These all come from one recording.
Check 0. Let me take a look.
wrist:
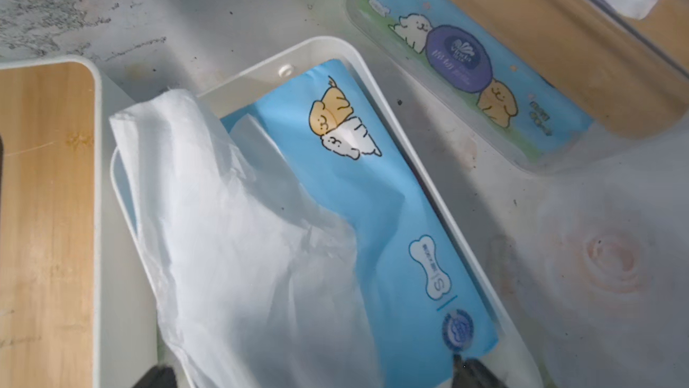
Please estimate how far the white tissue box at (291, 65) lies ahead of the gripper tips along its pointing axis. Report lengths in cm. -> 11.3 cm.
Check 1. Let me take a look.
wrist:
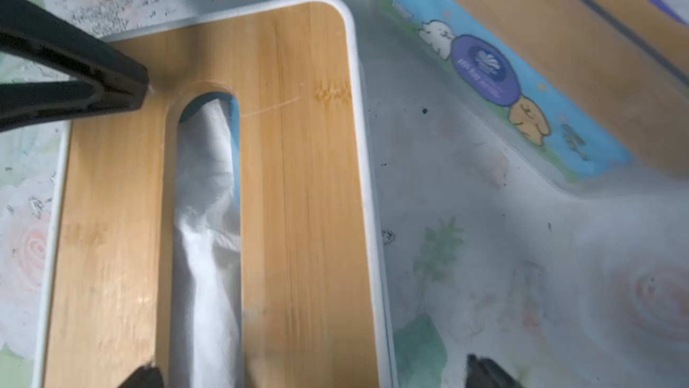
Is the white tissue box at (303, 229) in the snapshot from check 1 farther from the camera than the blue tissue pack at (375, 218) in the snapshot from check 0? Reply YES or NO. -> NO.
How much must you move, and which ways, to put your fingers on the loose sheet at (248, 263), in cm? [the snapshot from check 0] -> Left: 2.0 cm, up: 0.7 cm, forward: 3.5 cm.
